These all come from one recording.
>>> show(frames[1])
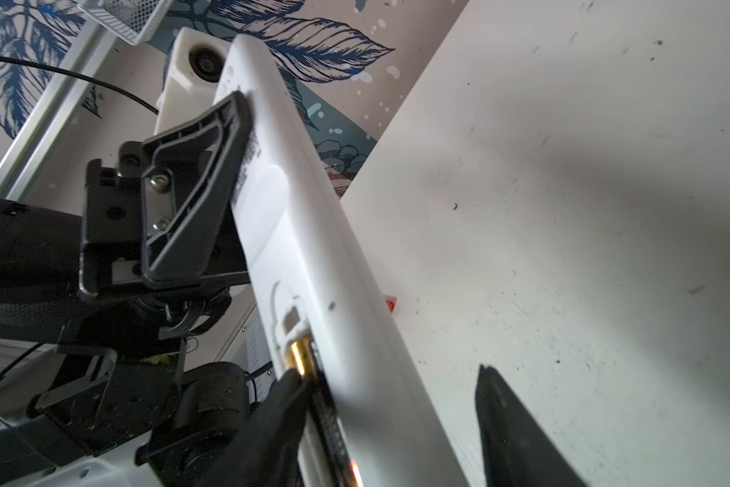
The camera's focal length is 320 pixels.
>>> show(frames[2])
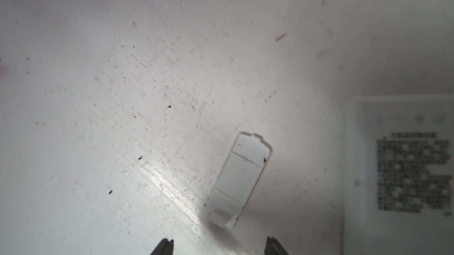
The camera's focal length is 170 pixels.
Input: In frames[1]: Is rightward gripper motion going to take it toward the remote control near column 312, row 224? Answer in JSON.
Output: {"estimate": false}
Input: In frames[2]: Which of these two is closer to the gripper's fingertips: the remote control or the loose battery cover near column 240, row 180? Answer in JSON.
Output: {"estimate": "loose battery cover"}
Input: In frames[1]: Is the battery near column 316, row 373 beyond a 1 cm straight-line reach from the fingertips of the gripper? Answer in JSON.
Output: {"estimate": true}
